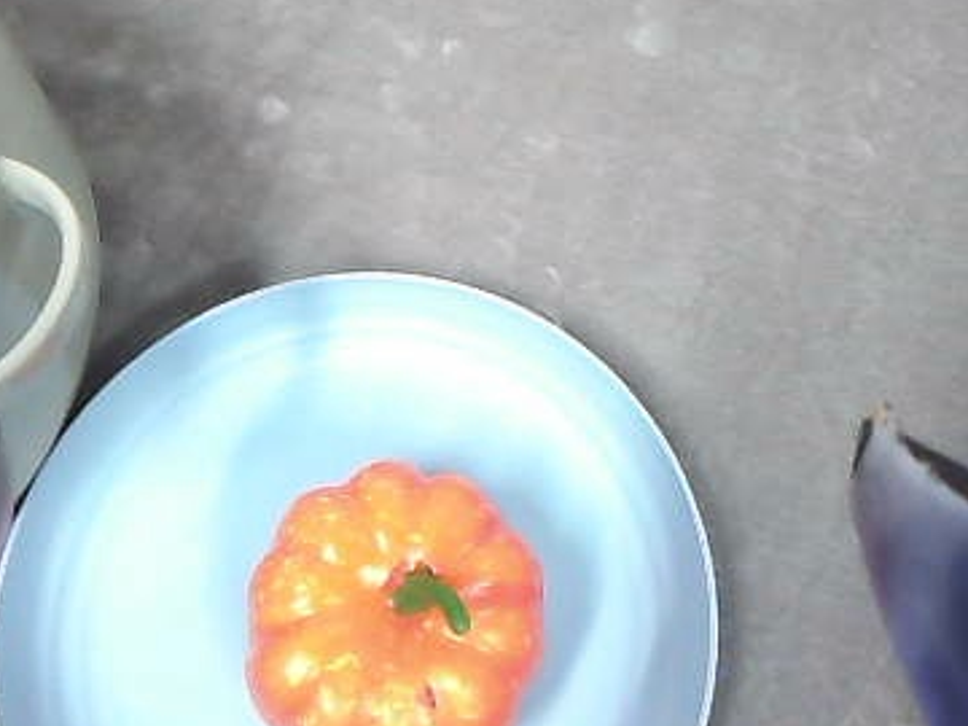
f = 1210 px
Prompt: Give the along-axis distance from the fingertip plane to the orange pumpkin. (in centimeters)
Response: 13.1

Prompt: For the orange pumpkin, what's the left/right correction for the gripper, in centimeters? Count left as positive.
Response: 0.9

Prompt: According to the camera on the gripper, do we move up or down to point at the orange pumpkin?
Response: down

